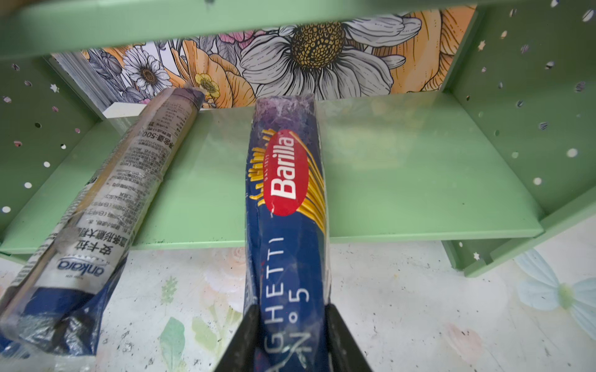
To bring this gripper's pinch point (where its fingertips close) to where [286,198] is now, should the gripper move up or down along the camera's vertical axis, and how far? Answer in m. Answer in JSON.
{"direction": "up", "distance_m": 0.050}

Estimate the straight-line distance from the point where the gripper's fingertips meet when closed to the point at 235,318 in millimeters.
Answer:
205

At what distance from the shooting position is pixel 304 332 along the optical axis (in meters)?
0.073

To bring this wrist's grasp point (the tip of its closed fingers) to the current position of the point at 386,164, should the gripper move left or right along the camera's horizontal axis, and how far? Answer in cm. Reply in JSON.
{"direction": "right", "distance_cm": 9.7}

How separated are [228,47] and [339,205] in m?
0.430

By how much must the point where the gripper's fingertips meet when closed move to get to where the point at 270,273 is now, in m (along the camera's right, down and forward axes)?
(-0.008, -0.022, -0.011)

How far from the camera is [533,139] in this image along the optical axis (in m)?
0.177

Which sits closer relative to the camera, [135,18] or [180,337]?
[135,18]

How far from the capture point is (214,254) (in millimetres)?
313

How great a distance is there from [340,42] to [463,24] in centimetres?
18.7

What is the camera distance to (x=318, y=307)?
0.076 m

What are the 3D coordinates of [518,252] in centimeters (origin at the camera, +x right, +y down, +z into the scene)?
(20.8, 4.8, 19.1)

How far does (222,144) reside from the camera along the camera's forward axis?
9.97 inches

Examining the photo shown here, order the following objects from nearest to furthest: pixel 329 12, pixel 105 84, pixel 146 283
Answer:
pixel 329 12 < pixel 146 283 < pixel 105 84

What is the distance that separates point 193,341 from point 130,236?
0.154 metres

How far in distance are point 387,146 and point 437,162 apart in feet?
0.162

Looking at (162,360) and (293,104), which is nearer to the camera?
(293,104)

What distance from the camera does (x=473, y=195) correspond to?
0.609 feet

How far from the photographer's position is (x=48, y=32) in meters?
0.065

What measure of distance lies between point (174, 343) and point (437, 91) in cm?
44.8

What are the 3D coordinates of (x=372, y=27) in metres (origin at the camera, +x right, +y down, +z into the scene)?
(0.137, -0.270, 0.354)

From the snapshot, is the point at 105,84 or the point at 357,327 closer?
the point at 357,327

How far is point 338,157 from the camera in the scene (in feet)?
0.737

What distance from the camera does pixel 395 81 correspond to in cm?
40.7

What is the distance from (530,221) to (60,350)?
34.6cm

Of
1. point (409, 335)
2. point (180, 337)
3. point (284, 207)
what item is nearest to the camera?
point (284, 207)

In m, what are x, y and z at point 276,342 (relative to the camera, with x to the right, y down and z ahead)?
(-0.005, 0.045, 0.070)
